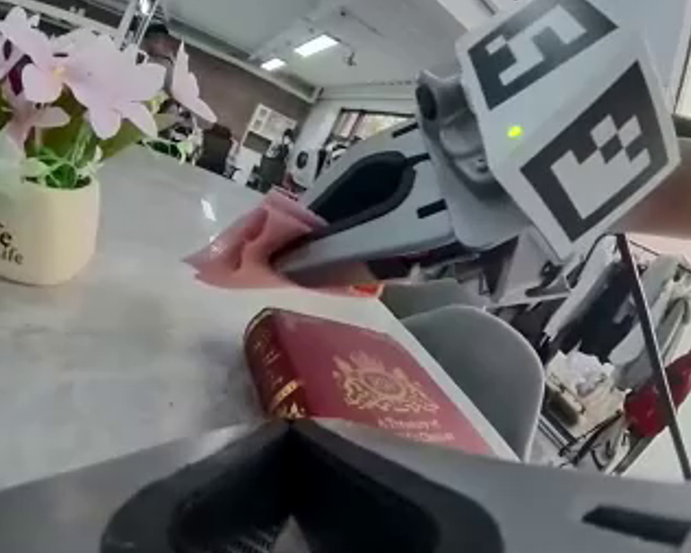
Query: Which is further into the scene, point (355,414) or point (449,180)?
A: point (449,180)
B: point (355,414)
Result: B
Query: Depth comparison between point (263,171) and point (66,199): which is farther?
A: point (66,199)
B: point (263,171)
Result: B
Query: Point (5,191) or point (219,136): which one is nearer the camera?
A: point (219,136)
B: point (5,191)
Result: B
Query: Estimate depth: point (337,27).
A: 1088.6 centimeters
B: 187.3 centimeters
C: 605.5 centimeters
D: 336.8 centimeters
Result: D
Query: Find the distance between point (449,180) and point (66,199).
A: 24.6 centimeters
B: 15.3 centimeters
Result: A
